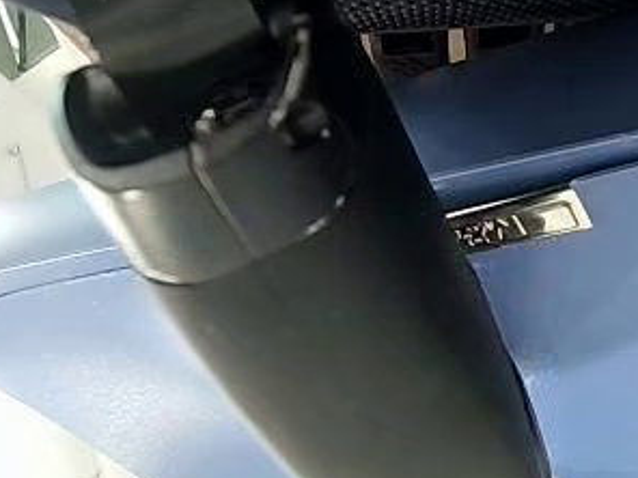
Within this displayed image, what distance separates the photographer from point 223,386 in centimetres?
7.4

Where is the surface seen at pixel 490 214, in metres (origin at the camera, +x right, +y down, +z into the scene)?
(0.028, -0.004, 0.104)

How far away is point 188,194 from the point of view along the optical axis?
0.06m

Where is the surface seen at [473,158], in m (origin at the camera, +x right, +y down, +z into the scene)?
(0.024, -0.013, 0.101)

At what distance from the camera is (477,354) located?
7.3cm

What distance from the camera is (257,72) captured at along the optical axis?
5.9 centimetres

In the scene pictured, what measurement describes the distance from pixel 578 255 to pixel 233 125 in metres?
0.07

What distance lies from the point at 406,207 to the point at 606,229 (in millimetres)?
52

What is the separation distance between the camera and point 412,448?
75 mm

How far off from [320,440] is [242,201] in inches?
1.22

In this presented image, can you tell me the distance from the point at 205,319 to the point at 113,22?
0.03 meters

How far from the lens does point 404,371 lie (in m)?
0.07

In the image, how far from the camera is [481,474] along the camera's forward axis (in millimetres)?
78

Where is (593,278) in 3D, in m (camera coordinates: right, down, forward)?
(0.049, 0.007, 0.111)

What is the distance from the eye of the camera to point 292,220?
61 mm

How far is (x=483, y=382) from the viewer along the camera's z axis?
0.07 meters
